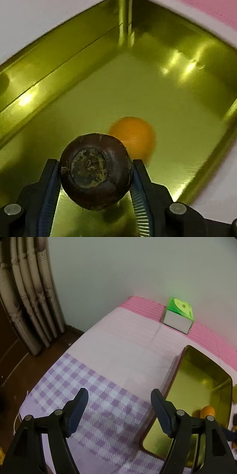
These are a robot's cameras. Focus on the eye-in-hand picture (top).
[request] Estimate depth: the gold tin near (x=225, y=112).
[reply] 202 mm.
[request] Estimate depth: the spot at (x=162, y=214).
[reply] 80 mm.
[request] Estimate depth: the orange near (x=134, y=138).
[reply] 153 mm.
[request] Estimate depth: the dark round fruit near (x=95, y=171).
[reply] 105 mm.
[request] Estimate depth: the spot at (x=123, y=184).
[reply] 108 mm.
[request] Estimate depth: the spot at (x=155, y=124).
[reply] 197 mm.
